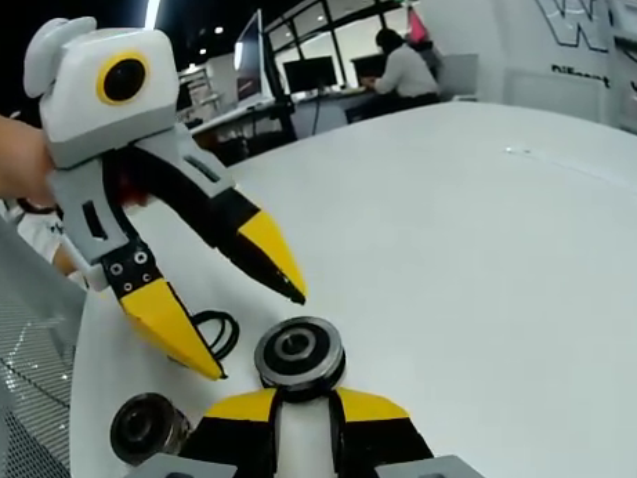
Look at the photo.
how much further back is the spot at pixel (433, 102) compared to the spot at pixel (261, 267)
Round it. ~168 centimeters.
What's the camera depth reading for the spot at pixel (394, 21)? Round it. ~264 centimeters.
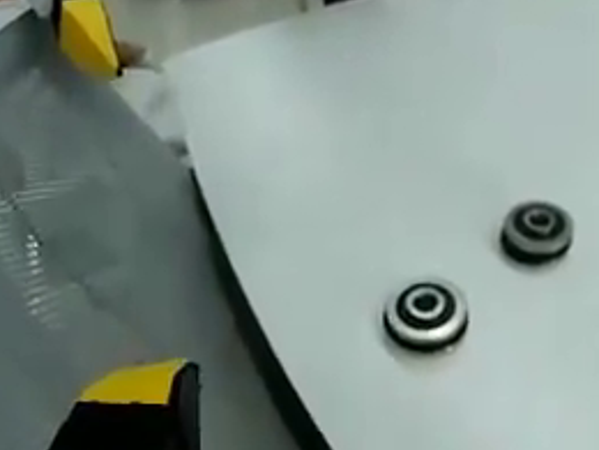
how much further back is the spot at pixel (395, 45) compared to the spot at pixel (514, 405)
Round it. ~31 centimeters.
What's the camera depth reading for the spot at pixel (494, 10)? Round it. ~56 centimeters.
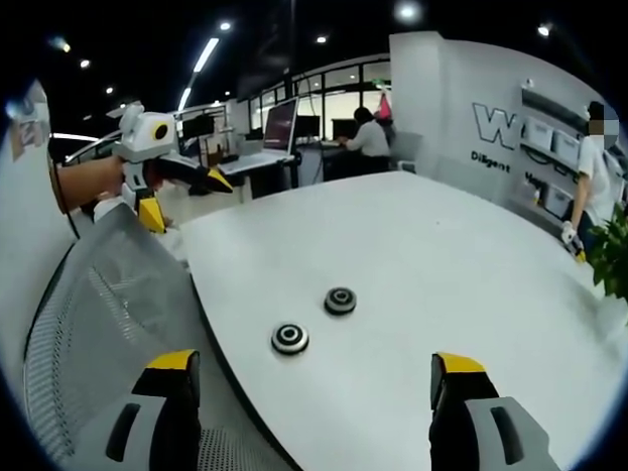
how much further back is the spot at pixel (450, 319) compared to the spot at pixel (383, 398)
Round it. ~9 centimeters.
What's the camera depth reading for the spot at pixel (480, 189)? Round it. ~91 centimeters.
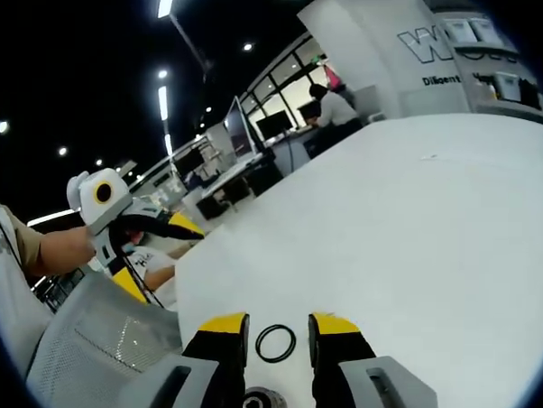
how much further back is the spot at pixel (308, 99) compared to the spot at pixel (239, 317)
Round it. ~319 centimeters.
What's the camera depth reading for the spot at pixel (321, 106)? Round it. ~182 centimeters.
